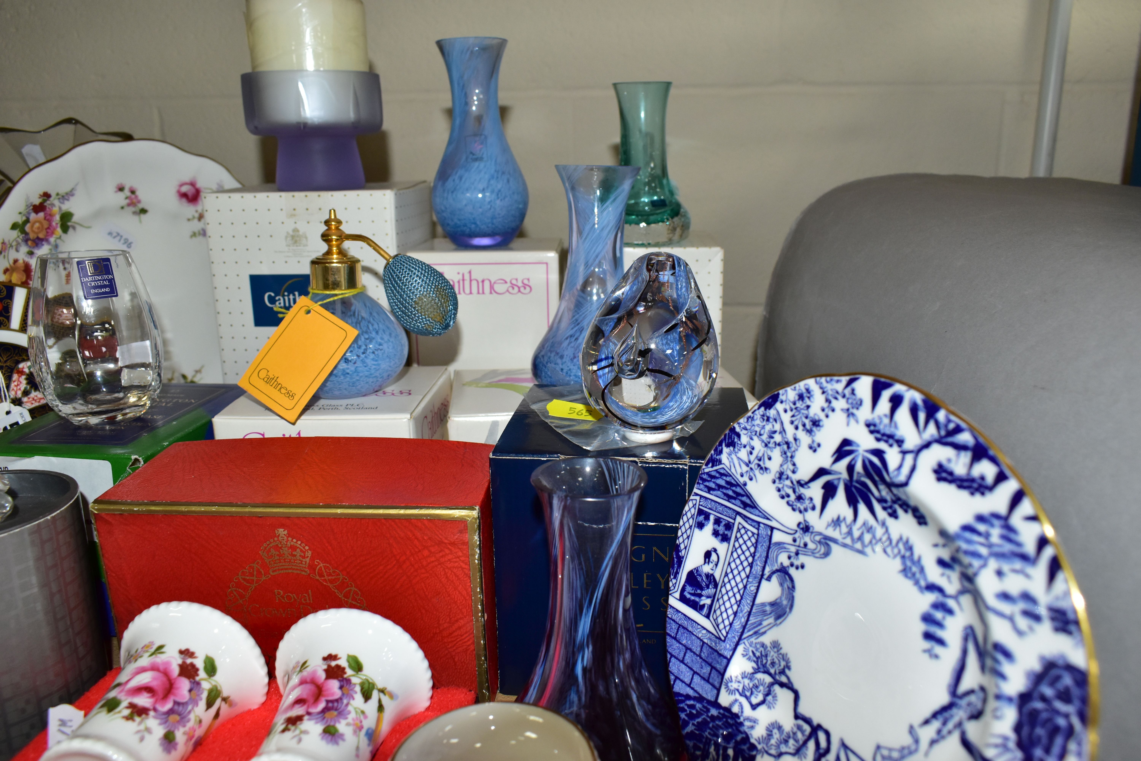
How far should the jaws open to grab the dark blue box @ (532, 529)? About 101 millimetres.
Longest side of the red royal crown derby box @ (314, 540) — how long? About 173 millimetres.
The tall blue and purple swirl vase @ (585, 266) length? About 116 millimetres.
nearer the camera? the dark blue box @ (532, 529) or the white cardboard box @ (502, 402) The dark blue box.
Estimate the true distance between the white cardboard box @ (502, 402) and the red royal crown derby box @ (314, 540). About 154 millimetres.
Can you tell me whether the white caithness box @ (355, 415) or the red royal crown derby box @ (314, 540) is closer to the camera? The red royal crown derby box.
